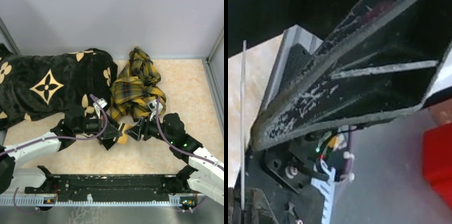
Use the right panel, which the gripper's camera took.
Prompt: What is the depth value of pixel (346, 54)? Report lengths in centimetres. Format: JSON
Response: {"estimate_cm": 15.6}

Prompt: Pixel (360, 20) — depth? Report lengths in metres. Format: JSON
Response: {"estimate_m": 0.152}

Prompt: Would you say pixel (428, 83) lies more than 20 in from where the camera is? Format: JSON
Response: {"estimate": false}

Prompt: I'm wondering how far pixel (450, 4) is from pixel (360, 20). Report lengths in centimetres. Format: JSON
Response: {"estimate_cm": 3.9}

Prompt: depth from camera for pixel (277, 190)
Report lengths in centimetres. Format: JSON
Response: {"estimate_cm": 43.7}

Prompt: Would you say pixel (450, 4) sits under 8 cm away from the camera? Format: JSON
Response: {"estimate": false}

